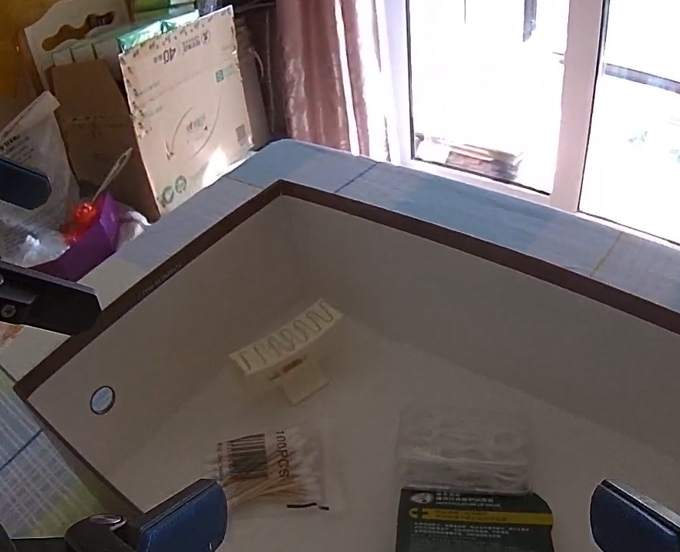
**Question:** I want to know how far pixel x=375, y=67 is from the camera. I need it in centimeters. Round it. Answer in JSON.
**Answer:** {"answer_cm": 164}

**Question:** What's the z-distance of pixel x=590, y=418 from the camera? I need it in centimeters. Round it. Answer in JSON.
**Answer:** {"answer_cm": 36}

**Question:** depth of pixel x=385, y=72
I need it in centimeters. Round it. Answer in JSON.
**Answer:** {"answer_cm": 171}

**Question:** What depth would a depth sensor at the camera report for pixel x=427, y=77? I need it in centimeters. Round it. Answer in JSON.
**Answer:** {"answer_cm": 194}

